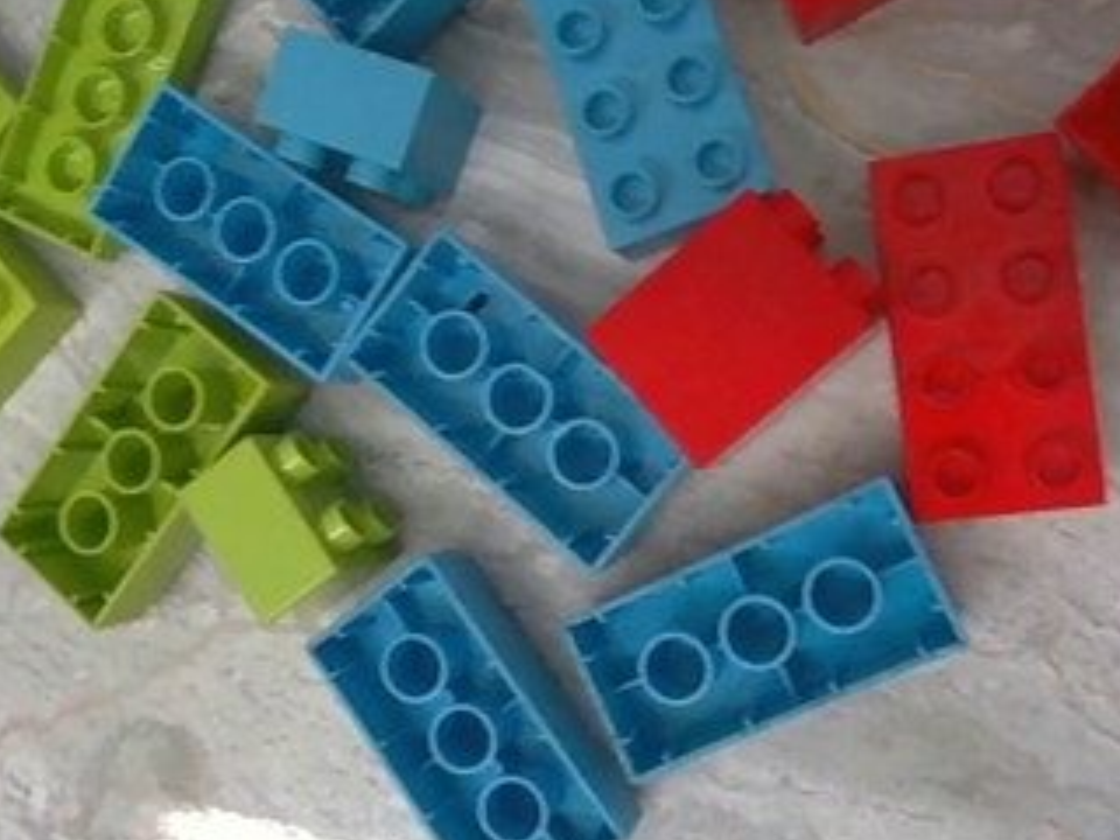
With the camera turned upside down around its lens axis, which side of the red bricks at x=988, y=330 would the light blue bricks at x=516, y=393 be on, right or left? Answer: Right
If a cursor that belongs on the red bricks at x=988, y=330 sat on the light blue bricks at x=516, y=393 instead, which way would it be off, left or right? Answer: Left
